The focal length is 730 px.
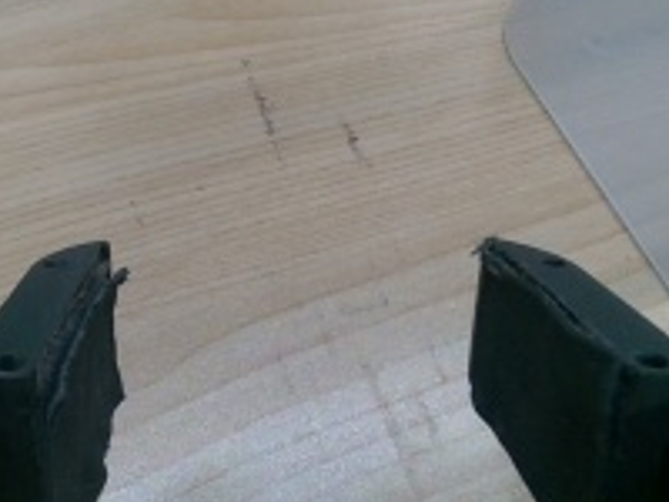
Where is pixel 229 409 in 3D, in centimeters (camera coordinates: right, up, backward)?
(-2.5, -3.8, -17.0)

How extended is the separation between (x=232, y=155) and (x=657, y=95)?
4.13 inches

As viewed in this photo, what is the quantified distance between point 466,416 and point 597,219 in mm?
66

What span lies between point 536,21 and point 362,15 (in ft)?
0.17

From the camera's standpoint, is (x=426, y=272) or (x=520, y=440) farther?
(x=426, y=272)

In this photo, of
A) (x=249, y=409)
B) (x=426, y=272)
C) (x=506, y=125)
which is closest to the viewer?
(x=249, y=409)

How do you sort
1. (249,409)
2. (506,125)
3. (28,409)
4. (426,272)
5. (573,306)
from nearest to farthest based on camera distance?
(28,409)
(573,306)
(249,409)
(426,272)
(506,125)

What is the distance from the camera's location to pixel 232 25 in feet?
0.74

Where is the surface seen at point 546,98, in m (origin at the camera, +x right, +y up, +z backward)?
(0.058, 0.043, -0.215)

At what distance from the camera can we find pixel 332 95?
21.6cm

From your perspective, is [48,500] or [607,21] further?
[607,21]

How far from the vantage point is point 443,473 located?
168 millimetres

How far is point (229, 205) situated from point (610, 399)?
0.439 feet

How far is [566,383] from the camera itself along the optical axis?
0.09 m

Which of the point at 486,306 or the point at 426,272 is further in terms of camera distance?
the point at 426,272

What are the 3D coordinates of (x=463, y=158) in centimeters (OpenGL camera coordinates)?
(3.4, 2.5, -20.9)

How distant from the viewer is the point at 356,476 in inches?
6.53

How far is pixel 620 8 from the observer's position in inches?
7.01

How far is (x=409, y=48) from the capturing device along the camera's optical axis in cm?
22.6

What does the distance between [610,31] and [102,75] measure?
0.456 ft

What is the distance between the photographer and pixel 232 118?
0.688ft

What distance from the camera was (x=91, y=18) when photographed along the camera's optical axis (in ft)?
0.74

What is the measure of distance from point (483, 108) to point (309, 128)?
5.0 cm
